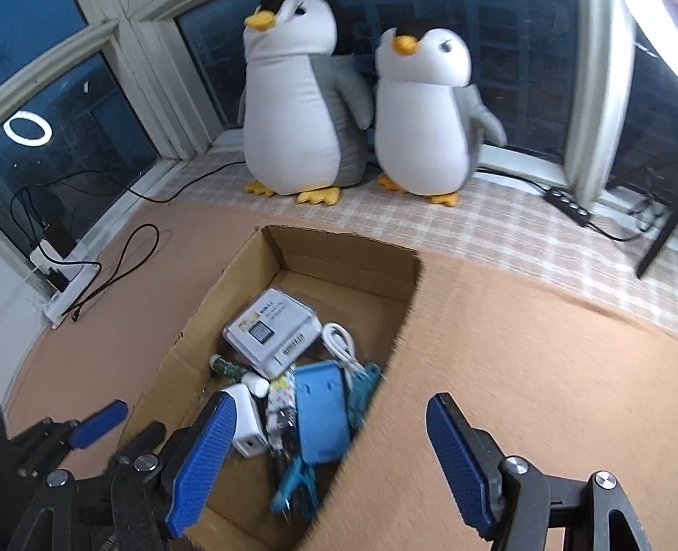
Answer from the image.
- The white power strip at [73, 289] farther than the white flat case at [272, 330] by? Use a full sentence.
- Subtracting the depth of the white flat case at [272, 330] from that of the white power strip at [73, 289] gives 6.4 in.
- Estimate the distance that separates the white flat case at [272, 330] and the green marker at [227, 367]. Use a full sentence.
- The real-world distance between the white flat case at [272, 330] and the green marker at [227, 367] is approximately 2.3 in.
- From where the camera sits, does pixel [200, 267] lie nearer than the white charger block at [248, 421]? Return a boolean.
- false
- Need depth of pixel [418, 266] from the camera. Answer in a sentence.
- The distance from the camera to pixel [418, 266] comes out to 10.1 in.
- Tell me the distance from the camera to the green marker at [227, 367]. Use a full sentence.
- From the look of it, the green marker at [227, 367] is 10.7 in from the camera.
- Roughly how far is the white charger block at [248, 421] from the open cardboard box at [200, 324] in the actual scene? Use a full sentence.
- The Euclidean distance from the white charger block at [248, 421] to the open cardboard box at [200, 324] measures 4.0 in.
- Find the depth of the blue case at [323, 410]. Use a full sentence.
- The camera sees the blue case at [323, 410] at a depth of 9.1 in.
